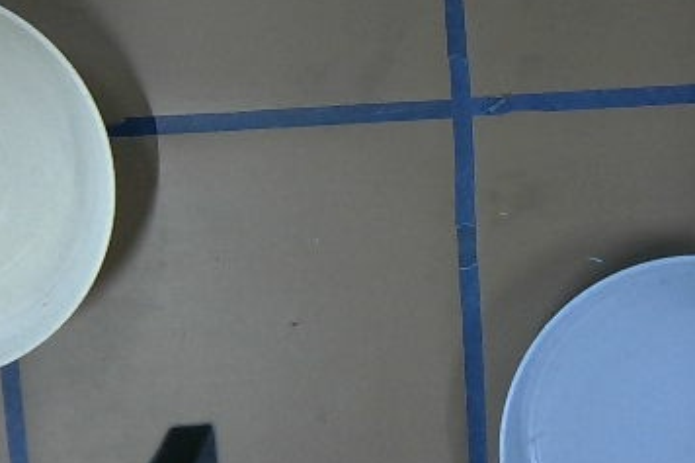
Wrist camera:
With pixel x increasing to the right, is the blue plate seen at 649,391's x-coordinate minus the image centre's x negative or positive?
positive

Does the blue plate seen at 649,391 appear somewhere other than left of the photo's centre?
yes

